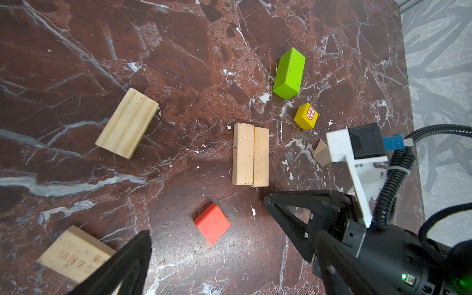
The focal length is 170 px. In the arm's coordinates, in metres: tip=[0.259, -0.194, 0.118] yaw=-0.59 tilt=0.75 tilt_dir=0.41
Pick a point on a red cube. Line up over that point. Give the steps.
Red cube: at (212, 222)
Going straight down, the gripper lands at: (190, 206)
Error right in the image ~ 0.023 m
Error up in the image ~ -0.016 m
Image right, in the arm's axes = (cos(yaw), sin(yaw)) = (cos(-0.59), sin(-0.59)) = (0.831, -0.556)
Image up, in the arm's axes = (-sin(yaw), cos(yaw)) = (0.556, 0.831)
Move = error right * image right + error up * image up = 0.023 * (0.831, -0.556) + (-0.016) * (0.556, 0.831) = (0.010, -0.026) m
New position = tip + move = (0.259, -0.194) + (0.010, -0.026) = (0.269, -0.220) m
Distance to move = sqrt(0.010**2 + (-0.026)**2) = 0.028 m
Lined up to begin with (within 0.02 m)? 0.028 >= 0.02, so no
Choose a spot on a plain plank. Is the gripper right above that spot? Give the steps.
Plain plank: at (261, 132)
Going straight down, the gripper lands at: (190, 206)
Error right in the image ~ 0.091 m
Error up in the image ~ 0.087 m
Image right, in the arm's axes = (cos(yaw), sin(yaw)) = (cos(-0.59), sin(-0.59)) = (0.831, -0.556)
Image up, in the arm's axes = (-sin(yaw), cos(yaw)) = (0.556, 0.831)
Move = error right * image right + error up * image up = 0.091 * (0.831, -0.556) + 0.087 * (0.556, 0.831) = (0.124, 0.022) m
New position = tip + move = (0.259, -0.194) + (0.124, 0.022) = (0.383, -0.172) m
Distance to move = sqrt(0.124**2 + 0.022**2) = 0.126 m
Lined up (within 0.02 m)? 0.126 >= 0.02, so no
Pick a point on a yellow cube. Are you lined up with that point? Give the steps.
Yellow cube: at (307, 115)
Going straight down, the gripper lands at: (190, 206)
Error right in the image ~ 0.177 m
Error up in the image ~ 0.122 m
Image right, in the arm's axes = (cos(yaw), sin(yaw)) = (cos(-0.59), sin(-0.59)) = (0.831, -0.556)
Image up, in the arm's axes = (-sin(yaw), cos(yaw)) = (0.556, 0.831)
Move = error right * image right + error up * image up = 0.177 * (0.831, -0.556) + 0.122 * (0.556, 0.831) = (0.215, 0.003) m
New position = tip + move = (0.259, -0.194) + (0.215, 0.003) = (0.474, -0.191) m
Distance to move = sqrt(0.215**2 + 0.003**2) = 0.215 m
Lined up (within 0.02 m)? 0.215 >= 0.02, so no
